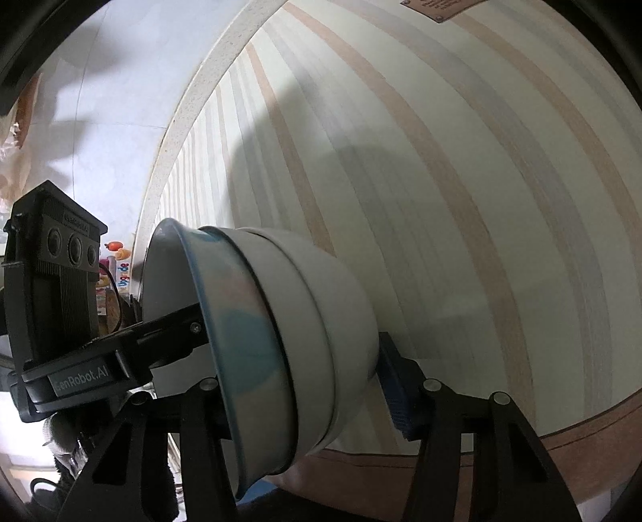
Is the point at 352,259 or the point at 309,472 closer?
the point at 352,259

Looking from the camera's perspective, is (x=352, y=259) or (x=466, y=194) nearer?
(x=466, y=194)

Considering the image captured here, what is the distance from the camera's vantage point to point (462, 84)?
0.073 metres

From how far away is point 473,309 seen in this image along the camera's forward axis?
0.270 feet

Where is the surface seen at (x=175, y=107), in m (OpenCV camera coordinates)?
(-0.227, -0.256, 0.273)

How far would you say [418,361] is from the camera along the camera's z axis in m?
0.099

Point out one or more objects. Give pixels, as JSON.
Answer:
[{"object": "brown label", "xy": [437, 6]}]

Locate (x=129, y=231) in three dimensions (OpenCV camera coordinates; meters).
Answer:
(-0.506, -0.109, 0.509)

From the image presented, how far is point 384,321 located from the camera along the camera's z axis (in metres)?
0.110

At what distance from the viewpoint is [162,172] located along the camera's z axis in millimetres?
381

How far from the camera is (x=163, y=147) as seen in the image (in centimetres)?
32.8

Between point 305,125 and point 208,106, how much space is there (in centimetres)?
23.1

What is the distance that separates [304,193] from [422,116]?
0.259 feet

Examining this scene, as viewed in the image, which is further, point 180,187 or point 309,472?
point 180,187

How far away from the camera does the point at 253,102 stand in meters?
0.179

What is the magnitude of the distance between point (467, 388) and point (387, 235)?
7.5 centimetres

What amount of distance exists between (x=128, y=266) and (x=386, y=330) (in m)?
0.883

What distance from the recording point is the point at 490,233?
0.251ft
